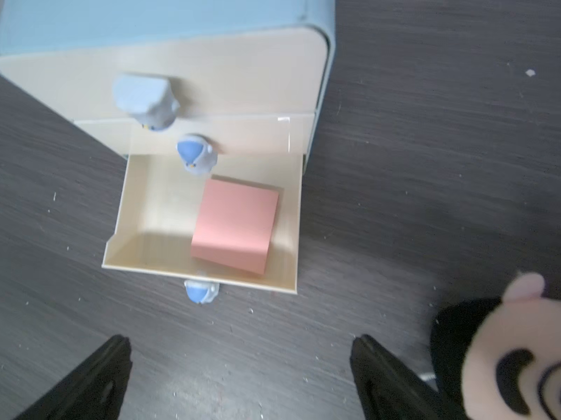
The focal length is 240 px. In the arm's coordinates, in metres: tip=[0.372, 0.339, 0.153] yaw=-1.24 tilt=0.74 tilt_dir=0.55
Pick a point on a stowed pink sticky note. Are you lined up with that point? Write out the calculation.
Stowed pink sticky note: at (235, 225)
Going straight down, the gripper lands at: (274, 307)
Offset right in the image ≈ -0.035 m
Offset up in the image ≈ 0.071 m
Image right, in the arm's axes = (cos(yaw), sin(yaw)) = (cos(-1.24), sin(-1.24)) = (0.325, -0.946)
Image up, in the arm's axes = (-sin(yaw), cos(yaw)) = (0.946, 0.325)
Move = offset right · image right + offset up · image up = -0.035 · (0.325, -0.946) + 0.071 · (0.946, 0.325) = (0.056, 0.056) m
Target = tip + move = (0.372, 0.339) + (0.056, 0.056) = (0.428, 0.395) m
Length of the move = √(0.056² + 0.056²) = 0.079 m
Lined up (within 0.02 m)? 0.079 ≥ 0.02, so no
